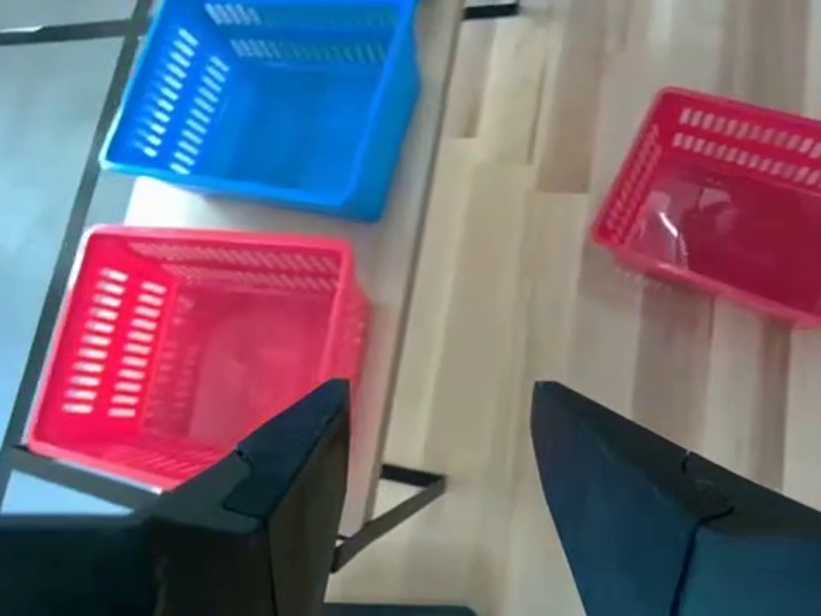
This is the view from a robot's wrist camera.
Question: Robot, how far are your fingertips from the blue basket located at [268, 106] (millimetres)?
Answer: About 288mm

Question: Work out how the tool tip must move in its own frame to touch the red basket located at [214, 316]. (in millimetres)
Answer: Left: 117mm, down: 56mm, forward: 200mm

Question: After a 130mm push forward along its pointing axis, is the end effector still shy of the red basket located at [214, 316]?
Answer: Yep

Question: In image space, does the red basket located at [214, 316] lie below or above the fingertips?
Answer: Above

